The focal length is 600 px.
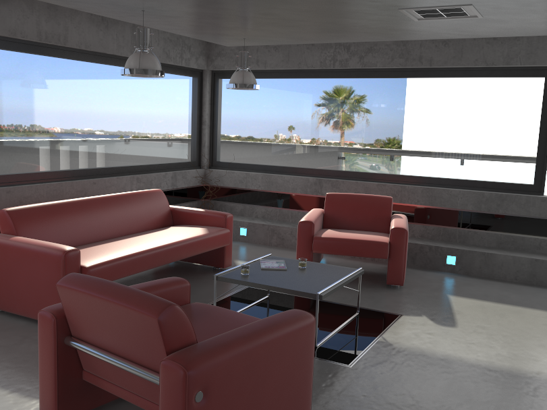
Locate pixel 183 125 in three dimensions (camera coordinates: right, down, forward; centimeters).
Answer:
(-133, -119, 884)

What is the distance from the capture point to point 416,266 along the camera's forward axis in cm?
747

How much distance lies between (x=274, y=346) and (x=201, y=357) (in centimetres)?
50

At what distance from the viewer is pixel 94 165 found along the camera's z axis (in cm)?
724

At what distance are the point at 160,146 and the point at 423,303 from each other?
170 inches

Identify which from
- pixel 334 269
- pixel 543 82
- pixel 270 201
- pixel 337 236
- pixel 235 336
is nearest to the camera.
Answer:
pixel 235 336

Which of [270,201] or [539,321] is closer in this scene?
[539,321]

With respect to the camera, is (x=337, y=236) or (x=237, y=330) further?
(x=337, y=236)

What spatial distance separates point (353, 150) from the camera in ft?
27.2

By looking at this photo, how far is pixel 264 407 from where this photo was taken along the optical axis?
301cm

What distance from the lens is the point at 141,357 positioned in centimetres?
284

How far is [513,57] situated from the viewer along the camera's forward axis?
23.3ft

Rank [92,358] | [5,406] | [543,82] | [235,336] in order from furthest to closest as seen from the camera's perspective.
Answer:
[543,82]
[5,406]
[92,358]
[235,336]

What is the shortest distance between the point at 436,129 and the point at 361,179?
1.16m

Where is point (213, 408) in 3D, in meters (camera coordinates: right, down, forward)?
(-0.27, 0.92, 2.69)

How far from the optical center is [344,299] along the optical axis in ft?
19.5

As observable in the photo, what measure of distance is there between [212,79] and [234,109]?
582mm

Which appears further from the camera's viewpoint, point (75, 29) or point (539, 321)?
point (75, 29)

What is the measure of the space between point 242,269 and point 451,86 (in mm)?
4109

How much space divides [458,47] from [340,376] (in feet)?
15.8

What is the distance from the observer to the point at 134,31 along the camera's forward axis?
745cm

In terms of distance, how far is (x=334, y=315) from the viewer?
214 inches

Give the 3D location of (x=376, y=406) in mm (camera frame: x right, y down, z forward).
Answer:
(632, 1243, 3707)
